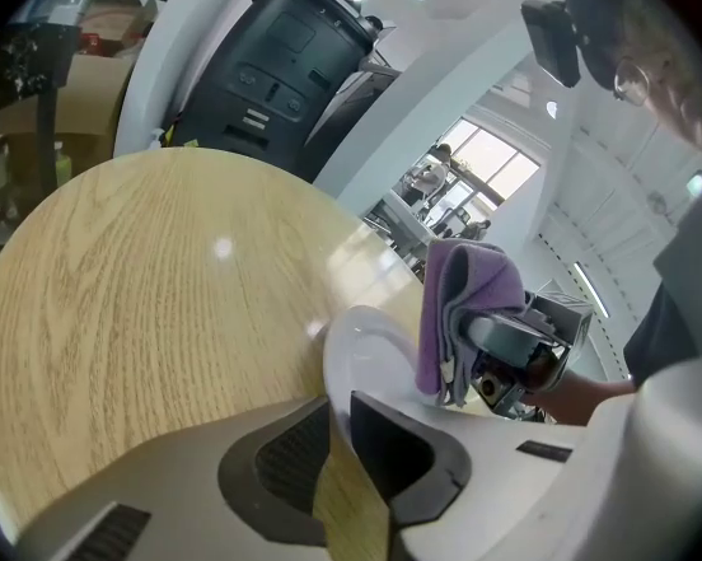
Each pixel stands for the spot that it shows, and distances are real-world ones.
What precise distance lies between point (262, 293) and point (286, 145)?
0.925 metres

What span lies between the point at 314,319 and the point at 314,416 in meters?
0.072

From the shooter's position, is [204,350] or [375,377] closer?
[204,350]

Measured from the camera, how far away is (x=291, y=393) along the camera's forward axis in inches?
3.79

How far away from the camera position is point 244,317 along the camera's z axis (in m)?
0.101

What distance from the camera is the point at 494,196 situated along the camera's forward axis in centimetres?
397.4

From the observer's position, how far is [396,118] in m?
0.593

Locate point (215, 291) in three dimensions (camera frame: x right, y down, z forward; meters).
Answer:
(-0.078, 0.006, 0.097)

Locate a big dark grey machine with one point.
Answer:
[299,66]

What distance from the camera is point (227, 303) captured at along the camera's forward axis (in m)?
0.098

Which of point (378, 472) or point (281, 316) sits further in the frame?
point (281, 316)

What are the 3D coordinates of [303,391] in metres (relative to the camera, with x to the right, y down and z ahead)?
(-0.030, 0.070, 0.107)

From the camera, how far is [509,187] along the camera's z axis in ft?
11.939

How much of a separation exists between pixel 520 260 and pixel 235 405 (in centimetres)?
494.4

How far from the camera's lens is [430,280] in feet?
0.436

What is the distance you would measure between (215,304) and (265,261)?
0.188ft

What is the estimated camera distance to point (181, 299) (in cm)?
7.9

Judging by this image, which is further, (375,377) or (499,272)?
(375,377)
